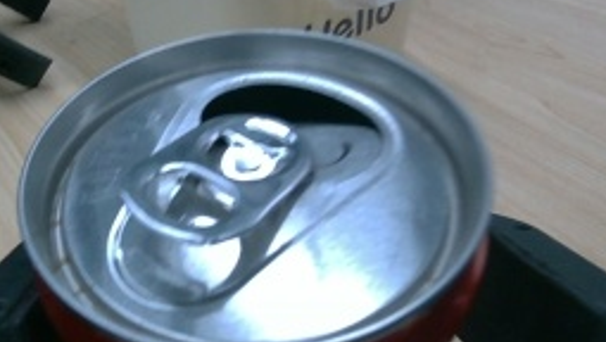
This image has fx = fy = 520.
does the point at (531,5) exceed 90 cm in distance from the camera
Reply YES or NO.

NO

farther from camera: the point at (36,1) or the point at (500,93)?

point at (36,1)

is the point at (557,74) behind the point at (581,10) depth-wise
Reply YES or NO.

NO

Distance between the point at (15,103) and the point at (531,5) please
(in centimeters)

36.6

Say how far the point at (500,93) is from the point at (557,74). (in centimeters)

4.2

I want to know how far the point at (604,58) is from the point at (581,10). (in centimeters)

6.2

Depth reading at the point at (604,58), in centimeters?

35.3

